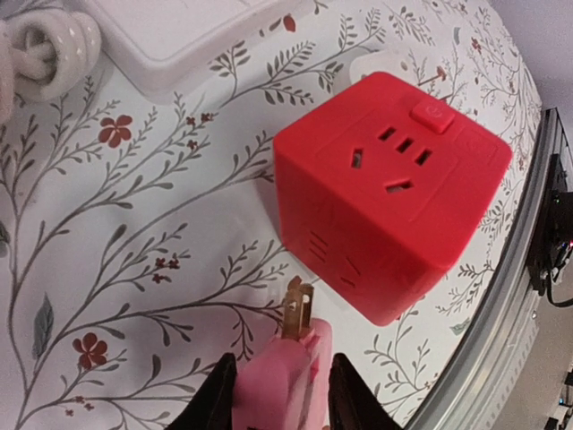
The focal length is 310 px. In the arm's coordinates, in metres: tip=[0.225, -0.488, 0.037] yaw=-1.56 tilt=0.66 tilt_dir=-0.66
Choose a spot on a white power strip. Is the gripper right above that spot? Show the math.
White power strip: pixel (159, 40)
Spot straight below the gripper: (250, 337)
Gap right in the picture ~ -0.045 m
Gap up in the picture ~ 0.108 m
Picture right, in the arm's axes = (cos(yaw), sin(yaw)) = (cos(-1.56), sin(-1.56)) = (0.011, -1.000)
Picture up, in the arm's axes = (-sin(yaw), cos(yaw)) = (1.000, 0.011)
Move = gap right * picture right + gap up * picture up = -0.045 * (0.011, -1.000) + 0.108 * (1.000, 0.011) = (0.108, 0.046) m
Goal = tip + move = (0.225, -0.488) + (0.108, 0.046) = (0.333, -0.442) m
Length of the move = sqrt(0.108**2 + 0.046**2) = 0.117 m
Lined up (within 0.02 m)? 0.117 >= 0.02, so no
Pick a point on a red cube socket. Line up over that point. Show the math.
Red cube socket: pixel (389, 176)
Spot straight below the gripper: (250, 337)
Gap right in the picture ~ 0.015 m
Gap up in the picture ~ 0.060 m
Picture right, in the arm's axes = (cos(yaw), sin(yaw)) = (cos(-1.56), sin(-1.56)) = (0.011, -1.000)
Picture up, in the arm's axes = (-sin(yaw), cos(yaw)) = (1.000, 0.011)
Move = gap right * picture right + gap up * picture up = 0.015 * (0.011, -1.000) + 0.060 * (1.000, 0.011) = (0.060, -0.014) m
Goal = tip + move = (0.225, -0.488) + (0.060, -0.014) = (0.285, -0.502) m
Length of the move = sqrt(0.060**2 + (-0.014)**2) = 0.062 m
Lined up to begin with (within 0.02 m)? 0.062 >= 0.02, so no
